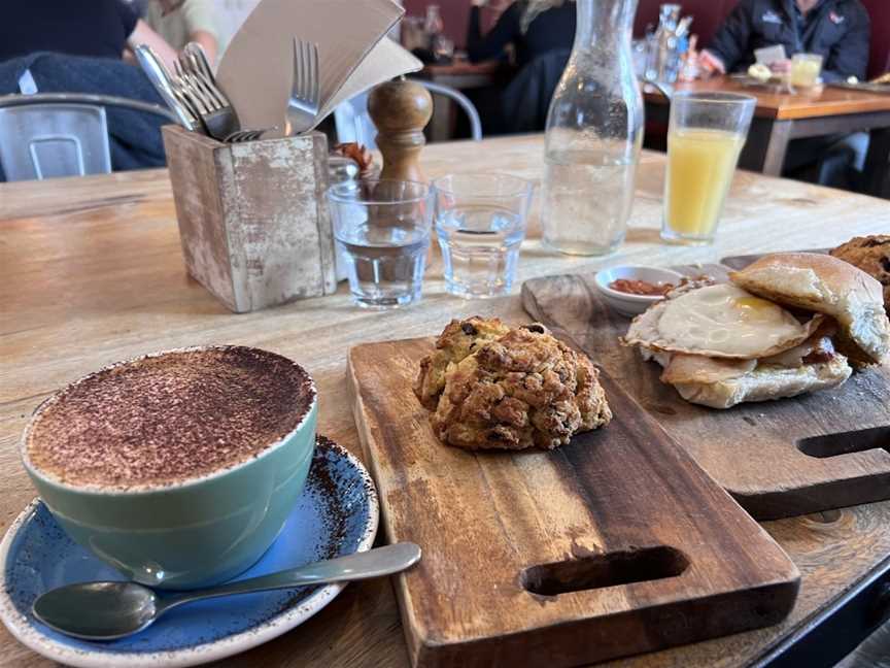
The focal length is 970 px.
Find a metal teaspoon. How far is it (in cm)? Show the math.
Location: (146, 604)
Opposite edges: (38, 616), (418, 555)
Size in the image = √((418 - 38)² + (616 - 555)²) = 385 px
Physical size ≈ 14.3 cm
Distance = focal length × physical size / size in the image = 970 × 14.3 / 385 = 36.0 cm
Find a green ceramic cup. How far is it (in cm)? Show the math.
Location: (186, 513)
Opposite edges: (71, 536), (302, 491)
Size in the image = √((302 - 71)² + (536 - 491)²) = 235 px
Physical size ≈ 8.6 cm
Distance = focal length × physical size / size in the image = 970 × 8.6 / 235 = 35.5 cm
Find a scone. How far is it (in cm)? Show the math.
Location: (508, 388)
Opposite edges: (419, 375), (607, 404)
Size in the image = √((607 - 419)² + (404 - 375)²) = 190 px
Physical size ≈ 8.9 cm
Distance = focal length × physical size / size in the image = 970 × 8.9 / 190 = 45.4 cm
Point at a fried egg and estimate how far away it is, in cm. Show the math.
Location: (719, 326)
Opposite edges: (630, 324), (816, 326)
Size in the image = √((816 - 630)² + (326 - 324)²) = 186 px
Physical size ≈ 10.1 cm
Distance = focal length × physical size / size in the image = 970 × 10.1 / 186 = 52.7 cm
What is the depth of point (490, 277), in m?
0.674
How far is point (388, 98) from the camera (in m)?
0.665
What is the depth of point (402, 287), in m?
0.647
